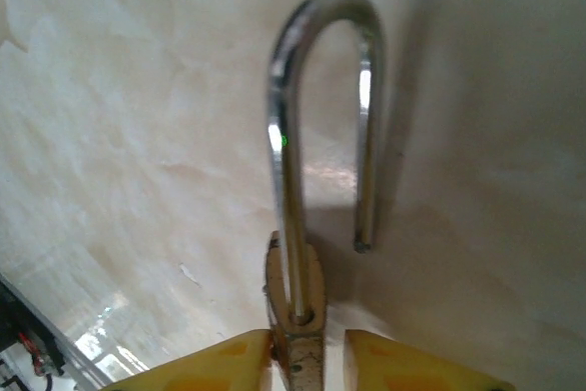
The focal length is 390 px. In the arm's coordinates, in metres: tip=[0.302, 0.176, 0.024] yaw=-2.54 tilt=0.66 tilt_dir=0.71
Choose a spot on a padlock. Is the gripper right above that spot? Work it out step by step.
Padlock: at (303, 352)
Going straight down, the gripper lands at: (308, 349)
Gap right in the image ≈ 0.004 m
Gap up in the image ≈ 0.009 m
Image right, in the arm's axes = (cos(yaw), sin(yaw)) = (cos(-2.54), sin(-2.54)) = (-0.824, -0.566)
Image up, in the arm's axes = (-sin(yaw), cos(yaw)) = (0.566, -0.824)
Move = gap right * image right + gap up * image up = 0.004 * (-0.824, -0.566) + 0.009 * (0.566, -0.824) = (0.002, -0.010) m
Goal = tip + move = (0.302, 0.176) + (0.002, -0.010) = (0.304, 0.166) m
Distance to move = sqrt(0.002^2 + (-0.010)^2) = 0.010 m
Lined up (within 0.02 m)? 0.010 < 0.02, so yes
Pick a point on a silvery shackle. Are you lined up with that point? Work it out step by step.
Silvery shackle: at (287, 137)
Going straight down, the gripper lands at: (308, 349)
Gap right in the image ≈ 0.002 m
Gap up in the image ≈ 0.057 m
Image right, in the arm's axes = (cos(yaw), sin(yaw)) = (cos(-2.54), sin(-2.54)) = (-0.824, -0.566)
Image up, in the arm's axes = (-sin(yaw), cos(yaw)) = (0.566, -0.824)
Move = gap right * image right + gap up * image up = 0.002 * (-0.824, -0.566) + 0.057 * (0.566, -0.824) = (0.031, -0.048) m
Goal = tip + move = (0.302, 0.176) + (0.031, -0.048) = (0.333, 0.128) m
Distance to move = sqrt(0.031^2 + (-0.048)^2) = 0.057 m
Lined up (within 0.02 m)? 0.057 >= 0.02, so no
